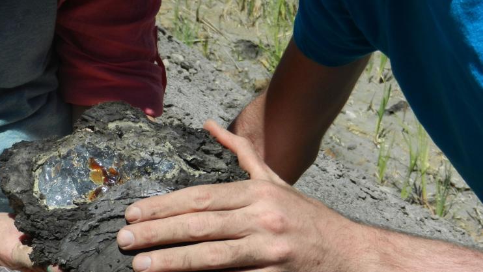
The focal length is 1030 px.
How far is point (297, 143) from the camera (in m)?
1.141
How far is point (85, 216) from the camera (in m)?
0.793
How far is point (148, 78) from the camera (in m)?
1.031
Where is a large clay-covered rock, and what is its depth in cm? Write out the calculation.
Position in the image: (103, 186)
Edge pixels: (17, 226), (210, 137)
Span in the image = sqrt((210 - 17)^2 + (226 - 137)^2) = 213 px
Real span: about 16.9 cm
Distance = focal length * real span / span in the image = 1030 * 16.9 / 213 = 81.7 cm
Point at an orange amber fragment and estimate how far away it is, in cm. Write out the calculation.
Position in the image: (101, 177)
Edge pixels: (94, 158), (102, 193)
Span in the image = sqrt((102 - 94)^2 + (193 - 158)^2) = 36 px
Real span: about 2.9 cm
Distance = focal length * real span / span in the image = 1030 * 2.9 / 36 = 83.0 cm
